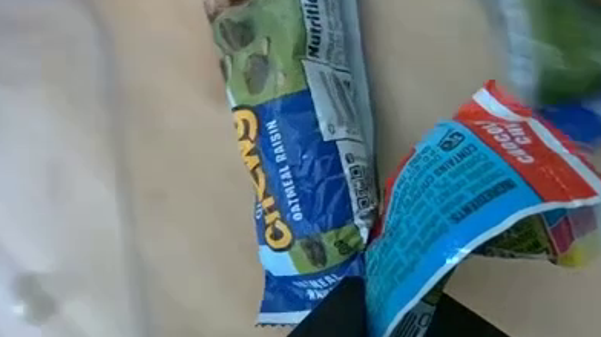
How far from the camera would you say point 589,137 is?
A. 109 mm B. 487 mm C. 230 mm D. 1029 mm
A.
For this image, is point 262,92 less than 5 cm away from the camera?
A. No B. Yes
A.
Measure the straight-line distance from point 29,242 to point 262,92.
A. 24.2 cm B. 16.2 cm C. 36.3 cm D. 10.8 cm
D.
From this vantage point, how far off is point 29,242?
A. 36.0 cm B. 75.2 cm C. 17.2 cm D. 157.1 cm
C.
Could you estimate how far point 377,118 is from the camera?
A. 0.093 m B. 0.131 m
B.
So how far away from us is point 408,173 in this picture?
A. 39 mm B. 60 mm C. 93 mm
C.
